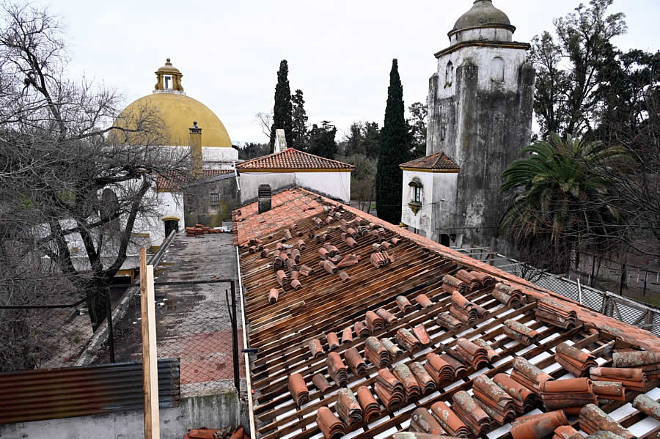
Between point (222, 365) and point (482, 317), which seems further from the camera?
point (222, 365)

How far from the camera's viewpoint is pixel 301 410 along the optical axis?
3512 mm

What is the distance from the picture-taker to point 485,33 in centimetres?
2081

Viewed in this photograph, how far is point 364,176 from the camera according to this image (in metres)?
42.8

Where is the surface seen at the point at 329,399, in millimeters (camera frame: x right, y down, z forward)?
(-3, 1561, 3500)

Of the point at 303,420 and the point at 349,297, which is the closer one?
the point at 303,420

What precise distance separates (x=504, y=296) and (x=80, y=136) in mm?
11673

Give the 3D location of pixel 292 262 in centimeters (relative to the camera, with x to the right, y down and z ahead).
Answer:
(-68, 78, 733)

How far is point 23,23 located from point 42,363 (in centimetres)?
1056

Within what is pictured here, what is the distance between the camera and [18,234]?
9859 mm

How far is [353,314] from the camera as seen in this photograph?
491cm

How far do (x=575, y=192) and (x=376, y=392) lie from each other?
48.0 ft

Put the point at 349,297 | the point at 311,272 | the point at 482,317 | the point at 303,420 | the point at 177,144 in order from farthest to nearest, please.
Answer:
the point at 177,144 → the point at 311,272 → the point at 349,297 → the point at 482,317 → the point at 303,420

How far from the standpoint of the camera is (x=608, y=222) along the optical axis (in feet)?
50.9

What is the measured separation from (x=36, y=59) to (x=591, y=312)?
16.4 metres

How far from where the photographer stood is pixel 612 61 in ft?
81.8

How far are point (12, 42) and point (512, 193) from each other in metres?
21.2

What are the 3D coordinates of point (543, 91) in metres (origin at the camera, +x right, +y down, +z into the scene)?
(14.74, -8.83, 27.98)

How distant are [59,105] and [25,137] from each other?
11.1 ft

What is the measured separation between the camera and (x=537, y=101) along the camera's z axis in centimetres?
2856

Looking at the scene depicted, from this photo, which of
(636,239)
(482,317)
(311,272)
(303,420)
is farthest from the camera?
(636,239)

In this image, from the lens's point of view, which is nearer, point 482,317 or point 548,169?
point 482,317

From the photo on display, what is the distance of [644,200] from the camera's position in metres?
10.3
